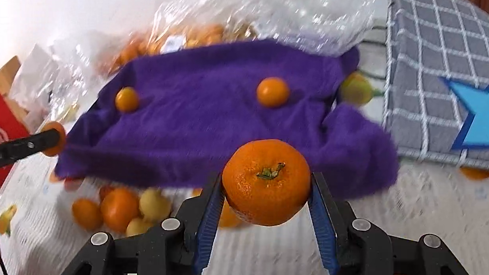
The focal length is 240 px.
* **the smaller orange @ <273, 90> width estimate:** 3.5 cm
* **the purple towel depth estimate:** 28.5 cm
